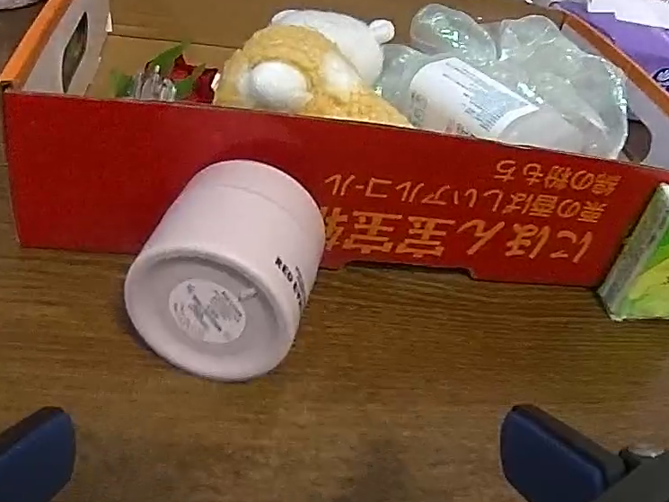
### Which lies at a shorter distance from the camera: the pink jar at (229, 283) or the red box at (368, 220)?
The pink jar is in front.

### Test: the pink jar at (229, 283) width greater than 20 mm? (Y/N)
Y.

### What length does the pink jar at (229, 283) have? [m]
It comes to about 0.074 m.

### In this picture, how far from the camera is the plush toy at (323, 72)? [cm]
26.9 cm from the camera.

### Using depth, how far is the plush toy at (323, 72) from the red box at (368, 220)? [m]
Just about 0.064 m.

